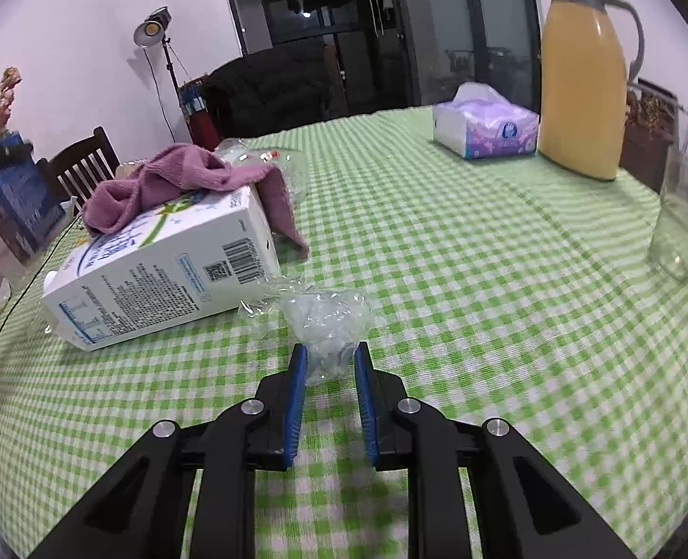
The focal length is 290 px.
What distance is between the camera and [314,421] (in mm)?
131

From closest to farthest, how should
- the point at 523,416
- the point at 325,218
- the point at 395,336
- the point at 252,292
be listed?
1. the point at 523,416
2. the point at 395,336
3. the point at 252,292
4. the point at 325,218

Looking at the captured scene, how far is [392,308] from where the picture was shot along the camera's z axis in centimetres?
17.7

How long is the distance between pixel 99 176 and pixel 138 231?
102.4cm

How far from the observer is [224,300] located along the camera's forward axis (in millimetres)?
189

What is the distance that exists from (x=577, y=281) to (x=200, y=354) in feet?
0.876

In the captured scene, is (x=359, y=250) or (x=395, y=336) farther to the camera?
(x=359, y=250)

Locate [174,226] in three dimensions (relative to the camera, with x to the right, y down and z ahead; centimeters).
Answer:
(-10.3, -3.2, 15.5)

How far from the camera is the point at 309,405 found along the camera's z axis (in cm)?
13.8

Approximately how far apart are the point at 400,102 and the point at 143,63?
278.8 centimetres

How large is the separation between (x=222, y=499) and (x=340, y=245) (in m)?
0.204

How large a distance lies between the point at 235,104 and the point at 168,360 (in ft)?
3.260

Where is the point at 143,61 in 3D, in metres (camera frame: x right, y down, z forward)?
(-1.160, -1.290, 1.045)

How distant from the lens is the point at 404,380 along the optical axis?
14.1 centimetres

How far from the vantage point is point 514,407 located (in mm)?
116

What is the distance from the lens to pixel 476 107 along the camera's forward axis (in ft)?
0.993

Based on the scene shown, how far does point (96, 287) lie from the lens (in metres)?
0.151

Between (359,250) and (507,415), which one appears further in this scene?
(359,250)

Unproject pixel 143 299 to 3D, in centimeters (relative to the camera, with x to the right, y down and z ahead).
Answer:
(-13.9, 1.5, 17.0)

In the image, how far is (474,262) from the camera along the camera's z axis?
0.640 ft

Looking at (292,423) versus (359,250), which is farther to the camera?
(359,250)

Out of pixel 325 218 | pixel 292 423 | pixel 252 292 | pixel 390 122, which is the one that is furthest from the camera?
pixel 390 122

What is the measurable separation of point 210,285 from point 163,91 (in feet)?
6.004
